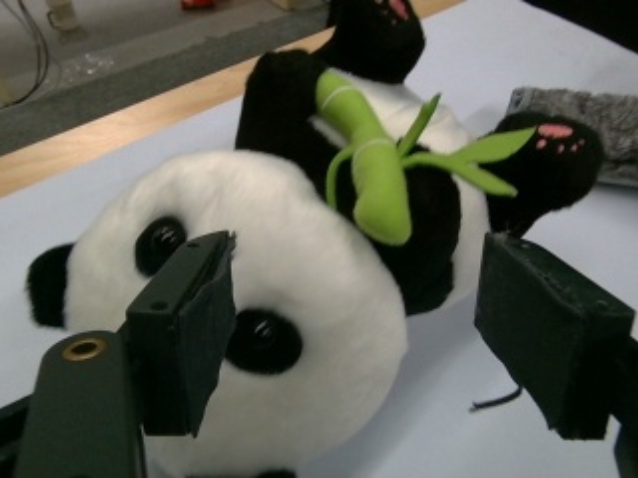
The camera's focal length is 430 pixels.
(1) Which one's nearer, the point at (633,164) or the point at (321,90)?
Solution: The point at (321,90) is closer to the camera.
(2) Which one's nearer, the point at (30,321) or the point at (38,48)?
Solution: The point at (30,321) is closer to the camera.
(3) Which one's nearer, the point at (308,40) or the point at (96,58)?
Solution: The point at (308,40) is closer to the camera.
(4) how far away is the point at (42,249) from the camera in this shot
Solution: I'd estimate 0.259 m.
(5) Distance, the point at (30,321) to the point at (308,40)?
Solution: It comes to 0.382 m.
